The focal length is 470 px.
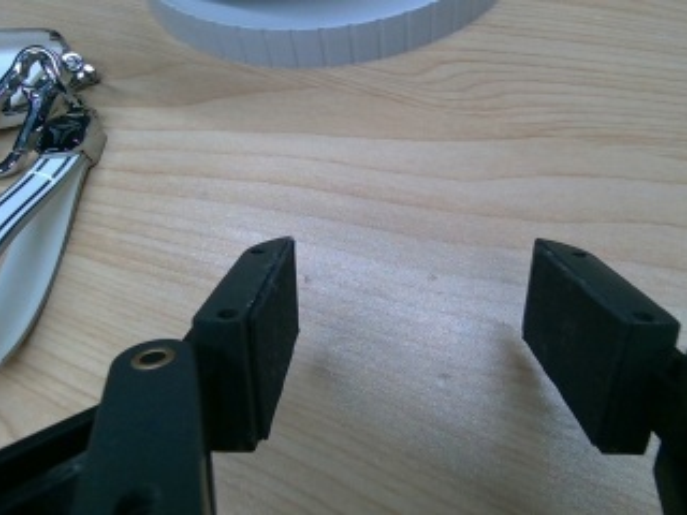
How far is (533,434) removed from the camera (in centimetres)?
10.1

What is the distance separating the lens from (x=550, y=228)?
0.127m

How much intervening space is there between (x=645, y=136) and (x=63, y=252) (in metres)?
0.180

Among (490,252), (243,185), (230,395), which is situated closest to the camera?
(230,395)

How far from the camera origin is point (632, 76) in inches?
6.05

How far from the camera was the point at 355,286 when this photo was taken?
0.125 m

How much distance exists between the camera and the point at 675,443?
61 millimetres

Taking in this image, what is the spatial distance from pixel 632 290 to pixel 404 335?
5.6 cm

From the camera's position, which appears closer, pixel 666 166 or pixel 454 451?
pixel 454 451

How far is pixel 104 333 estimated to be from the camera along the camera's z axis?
4.97 inches

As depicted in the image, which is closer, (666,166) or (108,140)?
(666,166)

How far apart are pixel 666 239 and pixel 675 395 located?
0.078 meters

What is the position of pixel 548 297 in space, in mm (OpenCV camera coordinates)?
(39, 7, 85)

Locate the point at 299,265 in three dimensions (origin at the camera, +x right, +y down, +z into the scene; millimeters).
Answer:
(-12, 2, 130)

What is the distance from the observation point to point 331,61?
0.169 meters

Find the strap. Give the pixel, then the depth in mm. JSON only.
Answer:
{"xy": [1, 267], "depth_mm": 126}

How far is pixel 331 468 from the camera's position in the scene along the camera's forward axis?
0.337 ft

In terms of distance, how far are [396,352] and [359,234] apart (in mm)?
36

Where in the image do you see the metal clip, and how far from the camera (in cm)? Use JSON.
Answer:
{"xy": [11, 101], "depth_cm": 15.9}
